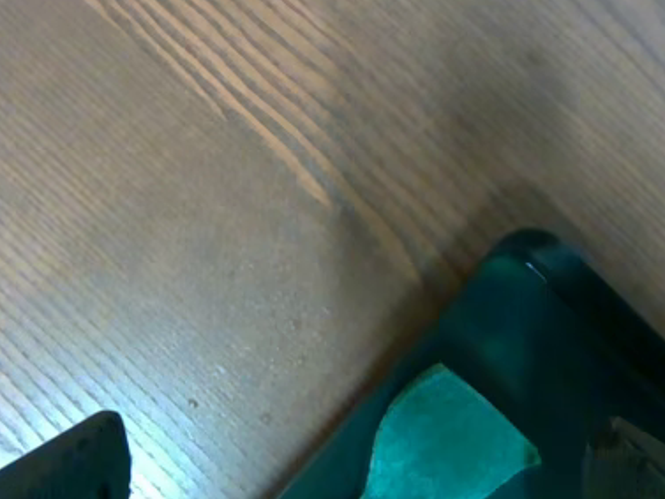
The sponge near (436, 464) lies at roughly 26.2 centimetres from the camera.
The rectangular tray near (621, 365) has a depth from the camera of 30.5 centimetres.
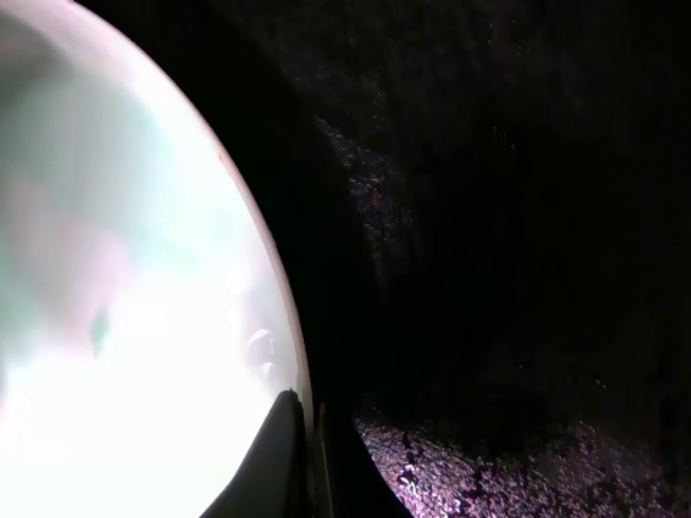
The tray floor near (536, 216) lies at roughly 9.1 centimetres from the camera.
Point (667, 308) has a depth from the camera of 8.8 centimetres.
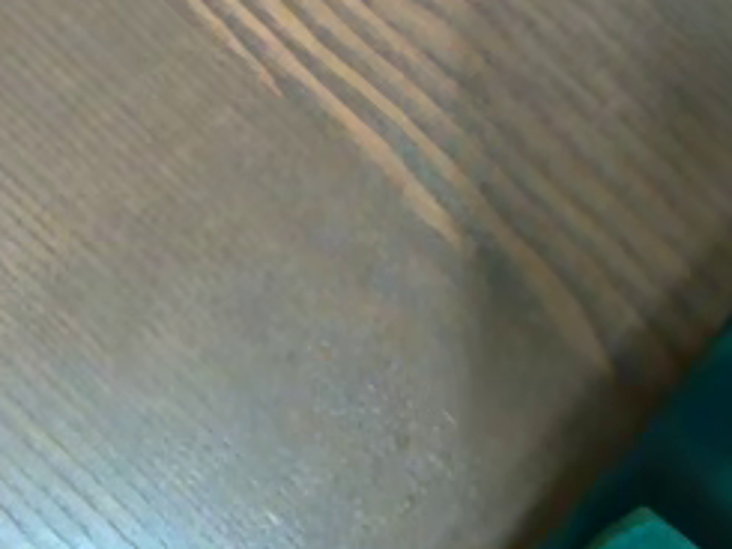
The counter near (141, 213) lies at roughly 30.3 centimetres from the camera.
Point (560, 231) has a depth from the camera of 30.5 centimetres.
